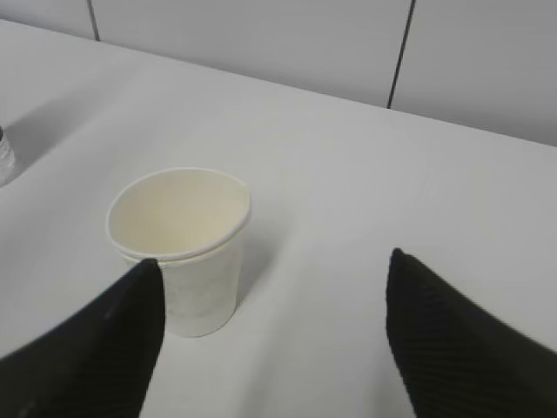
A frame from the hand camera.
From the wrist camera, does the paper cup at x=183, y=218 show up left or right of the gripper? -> Left, as far as I can tell.
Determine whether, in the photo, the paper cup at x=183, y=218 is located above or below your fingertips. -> In the photo, the paper cup at x=183, y=218 is above the fingertips.
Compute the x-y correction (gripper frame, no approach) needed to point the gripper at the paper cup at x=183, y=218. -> You'd move 57 mm to the left and 55 mm down.
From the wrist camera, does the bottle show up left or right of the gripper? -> Left, as far as I can tell.
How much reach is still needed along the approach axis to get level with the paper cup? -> About 144 mm along the axis.
